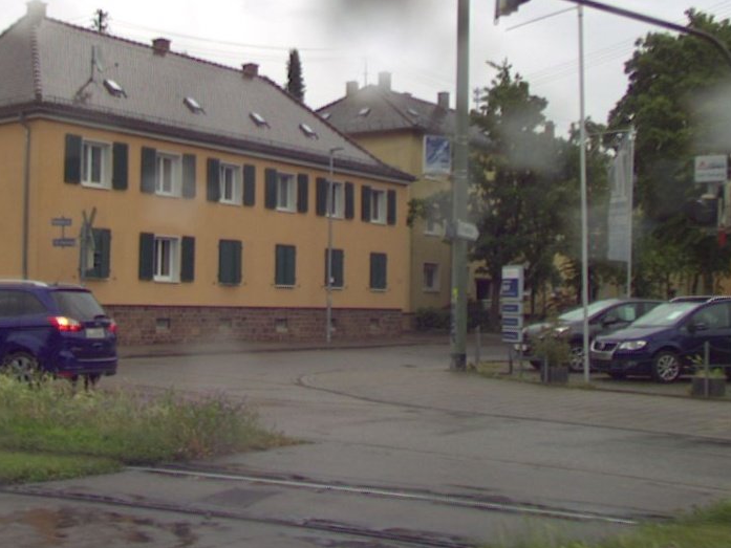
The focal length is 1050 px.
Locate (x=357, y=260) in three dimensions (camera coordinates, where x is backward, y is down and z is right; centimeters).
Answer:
(-4231, -54, -46)

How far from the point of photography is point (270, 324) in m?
37.9

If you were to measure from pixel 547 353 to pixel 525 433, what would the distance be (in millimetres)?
7793

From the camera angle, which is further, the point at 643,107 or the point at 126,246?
the point at 643,107

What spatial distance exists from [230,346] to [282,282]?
397cm

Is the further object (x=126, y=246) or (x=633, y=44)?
(x=633, y=44)

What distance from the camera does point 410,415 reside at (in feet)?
48.4

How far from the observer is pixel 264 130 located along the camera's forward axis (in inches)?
1571

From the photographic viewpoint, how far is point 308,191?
39.7m

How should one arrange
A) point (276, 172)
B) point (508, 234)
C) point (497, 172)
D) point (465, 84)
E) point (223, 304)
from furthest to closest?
point (508, 234)
point (497, 172)
point (276, 172)
point (223, 304)
point (465, 84)

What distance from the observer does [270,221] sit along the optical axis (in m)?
37.7

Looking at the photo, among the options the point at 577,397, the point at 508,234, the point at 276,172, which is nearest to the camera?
the point at 577,397

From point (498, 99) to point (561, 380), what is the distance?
29634 millimetres

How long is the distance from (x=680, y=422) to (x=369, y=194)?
29481 millimetres

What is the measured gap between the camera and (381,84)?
57.6m

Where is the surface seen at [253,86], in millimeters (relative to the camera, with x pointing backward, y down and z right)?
(-43821, -7718, -4795)

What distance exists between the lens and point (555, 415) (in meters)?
15.3

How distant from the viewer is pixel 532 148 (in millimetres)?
46637

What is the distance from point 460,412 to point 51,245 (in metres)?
15.8

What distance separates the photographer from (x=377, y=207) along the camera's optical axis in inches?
1741

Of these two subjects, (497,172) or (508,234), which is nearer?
(497,172)

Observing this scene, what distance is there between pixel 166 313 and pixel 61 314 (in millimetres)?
18707

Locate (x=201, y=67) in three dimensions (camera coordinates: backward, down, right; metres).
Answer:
(-41.70, -8.15, -6.64)
